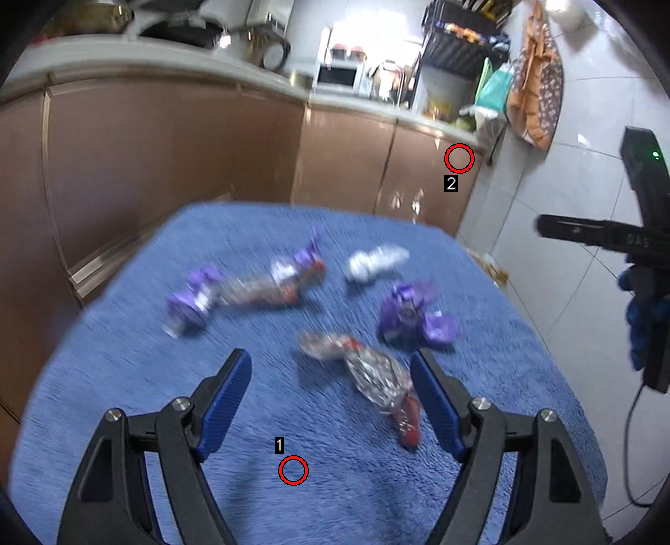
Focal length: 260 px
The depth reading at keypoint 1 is 13.1 cm.
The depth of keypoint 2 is 102.6 cm.
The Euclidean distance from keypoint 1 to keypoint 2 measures 131.4 cm.
